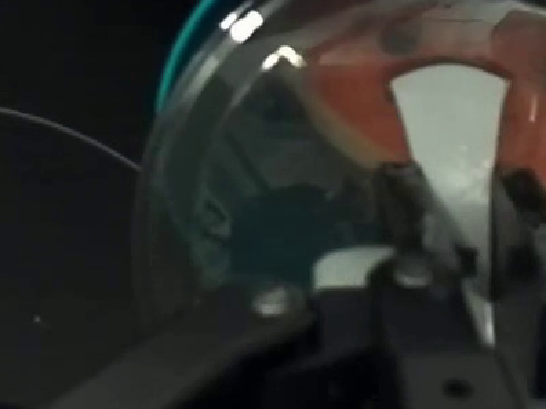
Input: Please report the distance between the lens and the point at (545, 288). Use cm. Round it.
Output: 14 centimeters
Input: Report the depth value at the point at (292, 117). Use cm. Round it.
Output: 16 centimeters
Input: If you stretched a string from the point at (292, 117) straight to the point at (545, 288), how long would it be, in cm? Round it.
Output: 5 centimeters
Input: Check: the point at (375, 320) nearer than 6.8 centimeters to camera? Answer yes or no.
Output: No
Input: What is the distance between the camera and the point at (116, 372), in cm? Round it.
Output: 11 centimeters
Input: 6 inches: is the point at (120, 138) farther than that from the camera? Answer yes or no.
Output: Yes
